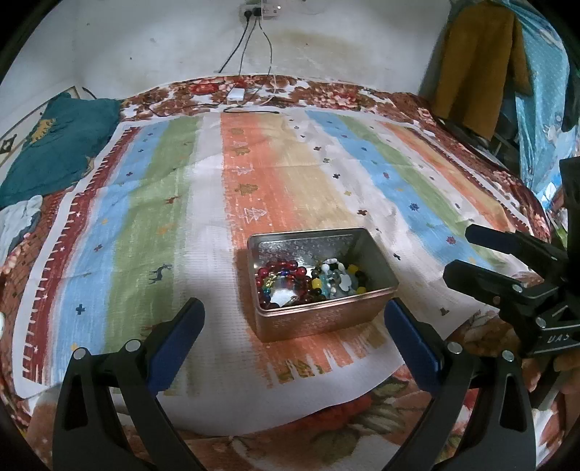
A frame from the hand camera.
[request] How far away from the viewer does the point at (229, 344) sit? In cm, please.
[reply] Looks like 20.3 cm.
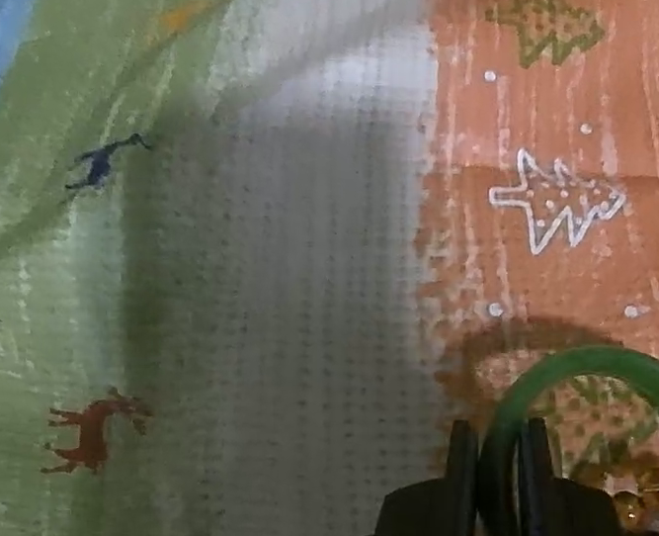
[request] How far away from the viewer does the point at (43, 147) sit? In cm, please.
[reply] Looks like 20.7 cm.
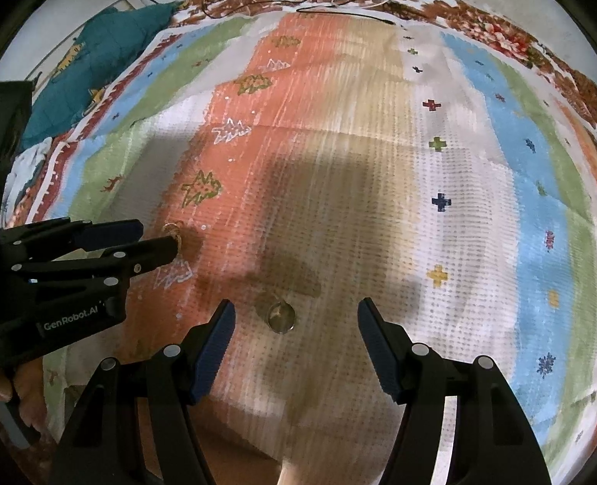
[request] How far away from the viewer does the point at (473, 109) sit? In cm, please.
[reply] Looks like 17.7 cm.
